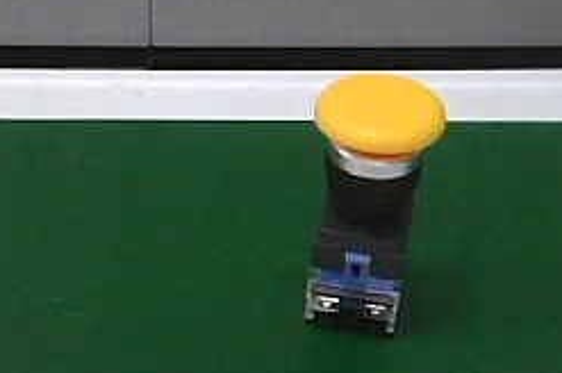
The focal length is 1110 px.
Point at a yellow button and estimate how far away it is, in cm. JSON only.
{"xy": [369, 114], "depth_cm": 32.2}
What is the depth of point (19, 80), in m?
0.591
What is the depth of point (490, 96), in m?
0.604
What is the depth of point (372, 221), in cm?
33.5
